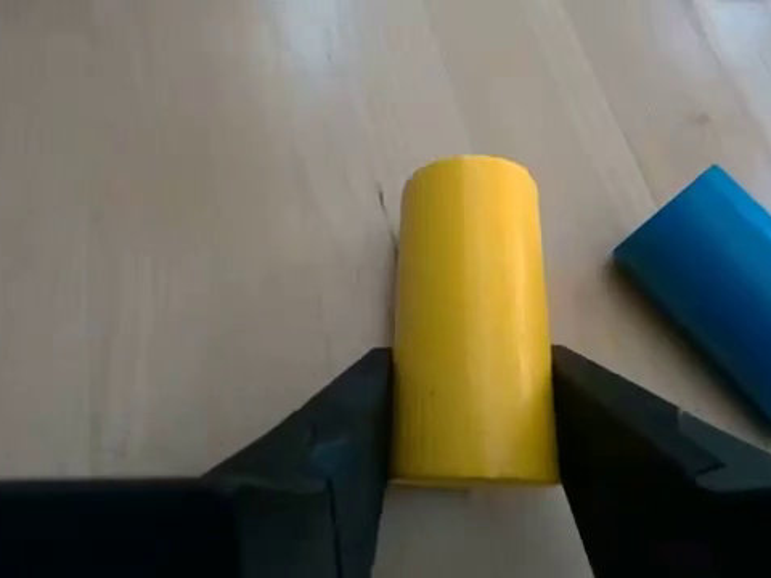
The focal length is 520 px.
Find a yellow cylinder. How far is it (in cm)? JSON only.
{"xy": [471, 305], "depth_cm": 9.1}
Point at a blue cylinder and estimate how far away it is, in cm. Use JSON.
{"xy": [760, 313], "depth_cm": 10.2}
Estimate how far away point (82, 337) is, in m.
0.103
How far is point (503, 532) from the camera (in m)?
0.101
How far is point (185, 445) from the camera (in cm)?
9.9
